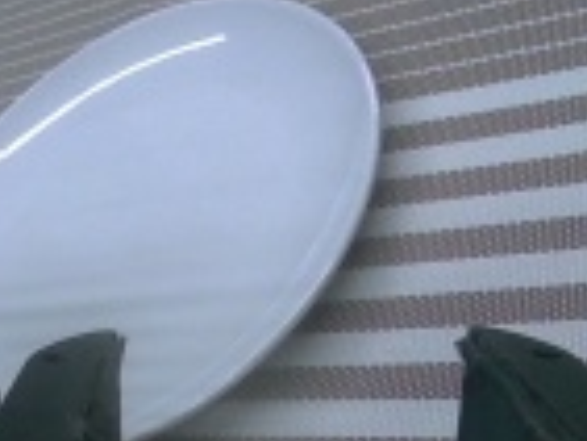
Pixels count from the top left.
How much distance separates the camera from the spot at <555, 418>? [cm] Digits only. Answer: 8.2
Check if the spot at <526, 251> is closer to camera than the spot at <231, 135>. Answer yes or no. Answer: Yes
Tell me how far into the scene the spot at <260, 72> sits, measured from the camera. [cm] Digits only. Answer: 34.8
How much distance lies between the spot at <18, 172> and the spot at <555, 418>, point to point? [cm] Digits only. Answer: 33.3
